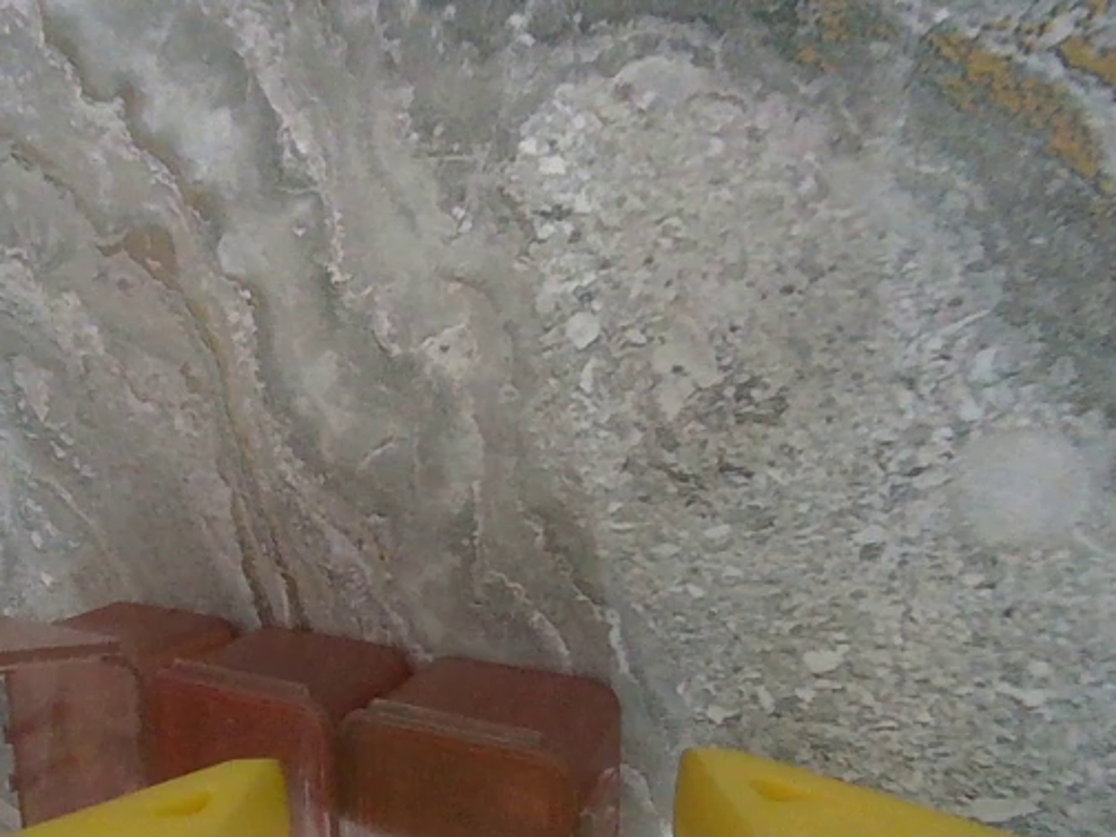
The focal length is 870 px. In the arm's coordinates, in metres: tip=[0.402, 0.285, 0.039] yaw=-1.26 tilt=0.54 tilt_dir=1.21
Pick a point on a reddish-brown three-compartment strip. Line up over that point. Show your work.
Reddish-brown three-compartment strip: pixel (313, 703)
Where the gripper would land: (482, 795)
Gap right in the image ≈ -0.019 m
Gap up in the image ≈ 0.008 m
Image right, in the arm's axes = (cos(yaw), sin(yaw)) = (cos(-1.26), sin(-1.26)) = (0.306, -0.952)
Image up, in the arm's axes = (-sin(yaw), cos(yaw)) = (0.952, 0.306)
Move = gap right · image right + gap up · image up = -0.019 · (0.306, -0.952) + 0.008 · (0.952, 0.306) = (0.002, 0.021) m
Goal = tip + move = (0.402, 0.285) + (0.002, 0.021) = (0.404, 0.306) m
Length of the move = √(0.002² + 0.021²) = 0.021 m
Lined up before moving (within 0.02 m)? 0.021 ≥ 0.02, so no
